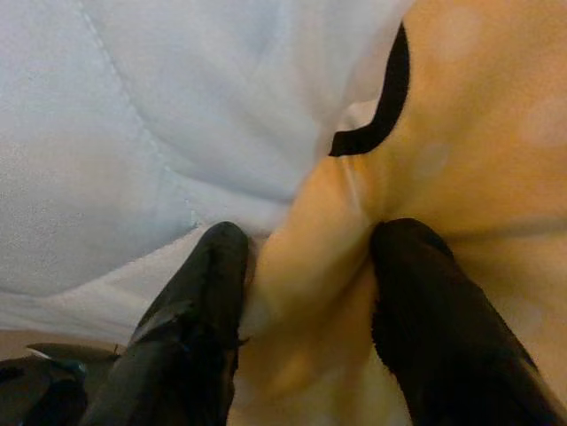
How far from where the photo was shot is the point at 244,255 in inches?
3.52

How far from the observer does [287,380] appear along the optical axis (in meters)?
0.095

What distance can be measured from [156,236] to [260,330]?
0.039m

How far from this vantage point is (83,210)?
0.318 ft

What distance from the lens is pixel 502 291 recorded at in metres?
0.090

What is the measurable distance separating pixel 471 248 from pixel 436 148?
0.028 metres

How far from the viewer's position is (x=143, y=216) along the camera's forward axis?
0.098 metres

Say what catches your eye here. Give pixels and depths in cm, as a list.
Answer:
- blanket [442,134]: 7.8 cm

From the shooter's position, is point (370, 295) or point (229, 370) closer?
point (229, 370)

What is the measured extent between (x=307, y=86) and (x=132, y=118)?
0.140 ft

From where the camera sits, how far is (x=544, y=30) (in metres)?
0.066

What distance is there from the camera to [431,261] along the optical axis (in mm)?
74

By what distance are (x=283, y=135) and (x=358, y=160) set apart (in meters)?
0.018

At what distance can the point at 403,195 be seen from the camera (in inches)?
3.37

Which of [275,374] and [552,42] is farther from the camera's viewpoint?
[275,374]

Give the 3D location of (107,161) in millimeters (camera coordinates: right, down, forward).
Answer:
(-45, -12, 91)

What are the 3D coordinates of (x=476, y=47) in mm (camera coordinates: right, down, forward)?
(37, -31, 69)
